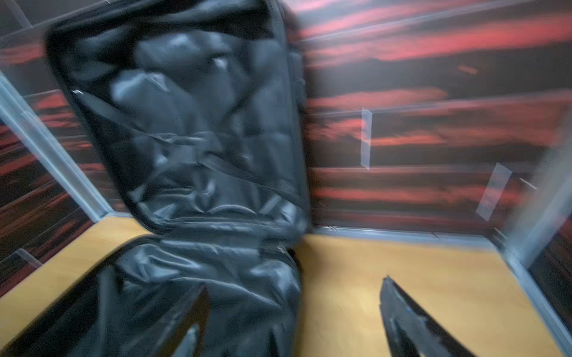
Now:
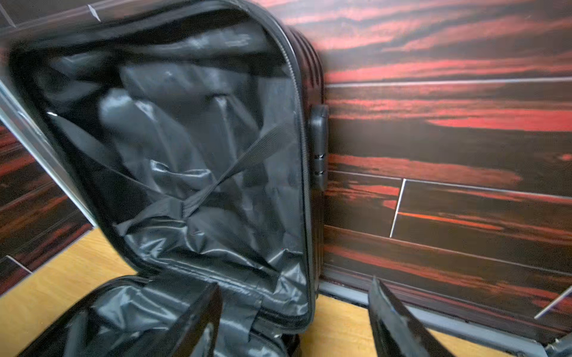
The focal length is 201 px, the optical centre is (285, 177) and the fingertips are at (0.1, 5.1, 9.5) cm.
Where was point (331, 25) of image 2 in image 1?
out of view
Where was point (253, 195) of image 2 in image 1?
[251, 145]
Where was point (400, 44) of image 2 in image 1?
[350, 0]
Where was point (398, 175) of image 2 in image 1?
[362, 107]
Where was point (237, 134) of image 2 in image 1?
[234, 88]
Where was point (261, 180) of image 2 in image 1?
[256, 131]
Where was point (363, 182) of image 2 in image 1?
[337, 120]
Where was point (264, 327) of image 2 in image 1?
[270, 245]
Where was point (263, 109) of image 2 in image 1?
[254, 64]
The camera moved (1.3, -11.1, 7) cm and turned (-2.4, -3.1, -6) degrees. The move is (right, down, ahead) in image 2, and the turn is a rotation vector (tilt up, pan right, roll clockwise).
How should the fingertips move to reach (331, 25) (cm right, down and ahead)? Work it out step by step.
In image 1: out of view, so can't triangulate
Estimated depth ≈ 21.5 cm
Right of the camera ≈ 4.9 cm
Down from the camera ≈ -15.3 cm
Offset = (right, down, depth) - fingertips = (4.9, -15.3, 21.5) - (0.1, 5.1, 9.5) = (4.8, -20.4, 12.0) cm
Is that point where the fingertips would close? no
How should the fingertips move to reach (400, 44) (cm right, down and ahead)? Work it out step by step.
In image 1: (350, 0)
Lens distortion: small, but non-square pixels can throw off triangulation
Estimated depth ≈ 20.3 cm
Right of the camera ≈ 11.6 cm
Down from the camera ≈ -12.6 cm
Offset = (right, down, depth) - fingertips = (11.6, -12.6, 20.3) - (0.1, 5.1, 9.5) = (11.5, -17.7, 10.8) cm
Is that point where the fingertips would close? no
